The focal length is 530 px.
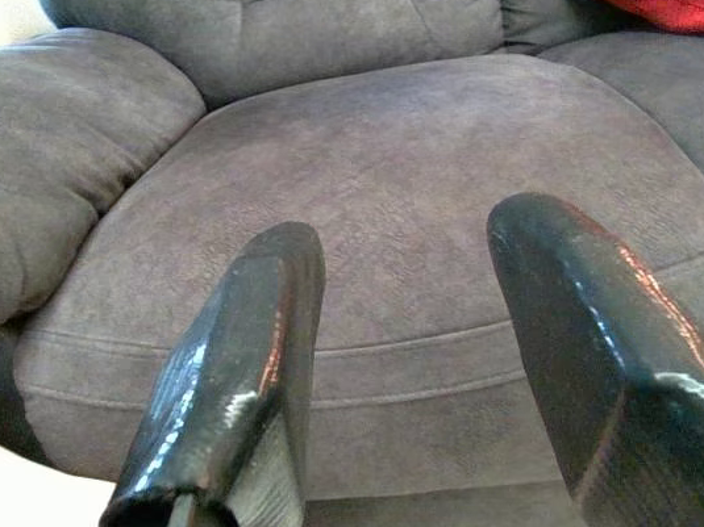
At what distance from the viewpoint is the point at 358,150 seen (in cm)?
41.7

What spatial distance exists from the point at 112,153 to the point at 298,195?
0.668 ft

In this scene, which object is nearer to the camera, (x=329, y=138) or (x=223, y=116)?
(x=329, y=138)

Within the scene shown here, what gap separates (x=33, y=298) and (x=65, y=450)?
0.11 meters

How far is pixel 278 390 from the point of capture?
2.33 inches

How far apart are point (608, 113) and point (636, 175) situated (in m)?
0.09

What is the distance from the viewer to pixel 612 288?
65 millimetres

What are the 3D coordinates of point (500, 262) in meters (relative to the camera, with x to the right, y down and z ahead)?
(0.027, 0.000, 0.097)

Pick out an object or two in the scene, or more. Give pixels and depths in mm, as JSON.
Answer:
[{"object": "empty grey seat cushion", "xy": [419, 213], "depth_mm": 359}]

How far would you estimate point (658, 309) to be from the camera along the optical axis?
0.205 feet

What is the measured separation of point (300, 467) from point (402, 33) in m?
0.71

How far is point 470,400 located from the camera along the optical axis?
1.144ft

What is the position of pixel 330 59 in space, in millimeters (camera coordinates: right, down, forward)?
(-29, -276, 704)

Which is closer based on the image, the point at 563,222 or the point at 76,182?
the point at 563,222

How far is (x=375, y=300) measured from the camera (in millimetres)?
338

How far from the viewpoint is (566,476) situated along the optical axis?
7.9 centimetres

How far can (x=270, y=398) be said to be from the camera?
59 mm

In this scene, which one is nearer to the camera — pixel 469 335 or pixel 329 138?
pixel 469 335
